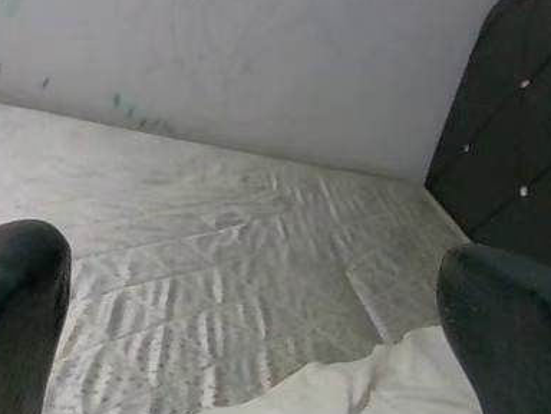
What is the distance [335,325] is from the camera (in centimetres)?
88.4

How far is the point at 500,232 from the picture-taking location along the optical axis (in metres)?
1.212

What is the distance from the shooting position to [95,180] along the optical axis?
113.3 cm

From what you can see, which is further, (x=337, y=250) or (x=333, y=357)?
(x=337, y=250)

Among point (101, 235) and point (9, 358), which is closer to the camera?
point (9, 358)

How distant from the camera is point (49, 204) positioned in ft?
3.257

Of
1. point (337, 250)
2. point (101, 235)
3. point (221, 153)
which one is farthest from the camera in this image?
point (221, 153)

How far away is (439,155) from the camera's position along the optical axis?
1.512 m

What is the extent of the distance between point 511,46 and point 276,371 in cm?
92.8

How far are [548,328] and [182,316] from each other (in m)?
0.757

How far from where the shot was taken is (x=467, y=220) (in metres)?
1.329

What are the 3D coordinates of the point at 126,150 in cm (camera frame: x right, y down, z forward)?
(-34.0, -13.0, 131.6)

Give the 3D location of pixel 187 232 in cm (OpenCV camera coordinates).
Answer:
(-15.8, 4.4, 103.2)

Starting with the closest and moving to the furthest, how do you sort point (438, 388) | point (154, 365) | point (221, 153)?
point (438, 388)
point (154, 365)
point (221, 153)

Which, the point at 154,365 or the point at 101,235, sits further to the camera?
the point at 101,235

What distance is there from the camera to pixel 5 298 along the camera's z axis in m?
0.070

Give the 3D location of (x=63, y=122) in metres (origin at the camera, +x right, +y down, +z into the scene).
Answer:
(-0.509, -0.203, 1.369)

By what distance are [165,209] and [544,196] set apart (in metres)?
0.691

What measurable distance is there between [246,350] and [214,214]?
1.311ft

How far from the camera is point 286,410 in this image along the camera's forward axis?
1.703ft

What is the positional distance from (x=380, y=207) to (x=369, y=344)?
545 millimetres

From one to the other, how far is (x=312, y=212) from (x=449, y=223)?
34.5 cm

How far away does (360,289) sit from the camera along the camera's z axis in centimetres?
100.7
